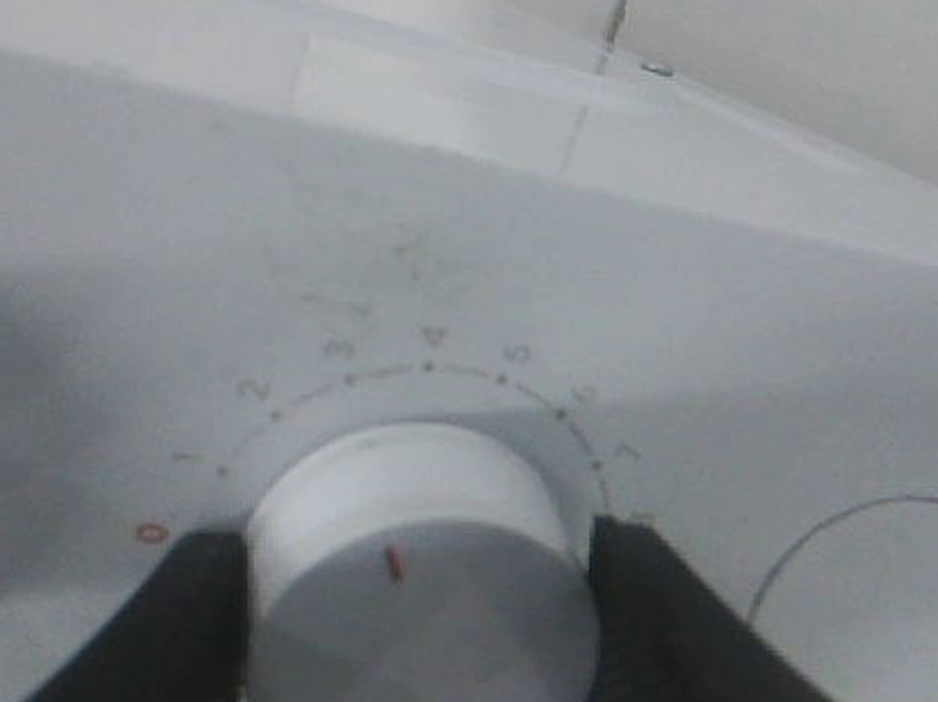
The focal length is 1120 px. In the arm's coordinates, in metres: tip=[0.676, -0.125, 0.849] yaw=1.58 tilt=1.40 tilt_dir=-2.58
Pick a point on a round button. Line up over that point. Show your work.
Round button: pixel (880, 613)
Going straight down, the gripper lands at: (409, 622)
Offset right in the picture: about 0.000 m
Offset up in the picture: about 0.010 m
Picture right, in the arm's axes = (cos(yaw), sin(yaw)) = (cos(1.58), sin(1.58)) = (-0.009, 1.000)
Picture up, in the arm's axes = (-sin(yaw), cos(yaw)) = (-1.000, -0.009)
Move = offset right * picture right + offset up * picture up = 0.000 * (-0.009, 1.000) + 0.010 * (-1.000, -0.009) = (-0.010, 0.000) m
New position = tip + move = (0.676, -0.125) + (-0.010, 0.000) = (0.666, -0.125) m
Distance to move = sqrt((-0.010)^2 + 0.000^2) = 0.010 m
Already lined up (within 0.02 m)? 0.010 < 0.02, so yes
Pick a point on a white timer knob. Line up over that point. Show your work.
White timer knob: pixel (412, 622)
Going straight down, the gripper lands at: (409, 622)
Offset right in the picture: about 0.012 m
Offset up in the picture: about -0.005 m
Picture right, in the arm's axes = (cos(yaw), sin(yaw)) = (cos(1.58), sin(1.58)) = (-0.009, 1.000)
Picture up, in the arm's axes = (-sin(yaw), cos(yaw)) = (-1.000, -0.009)
Move = offset right * picture right + offset up * picture up = 0.012 * (-0.009, 1.000) + (-0.005) * (-1.000, -0.009) = (0.005, 0.012) m
New position = tip + move = (0.676, -0.125) + (0.005, 0.012) = (0.681, -0.113) m
Distance to move = sqrt(0.005^2 + 0.012^2) = 0.013 m
Already lined up (within 0.02 m)? 0.013 < 0.02, so yes
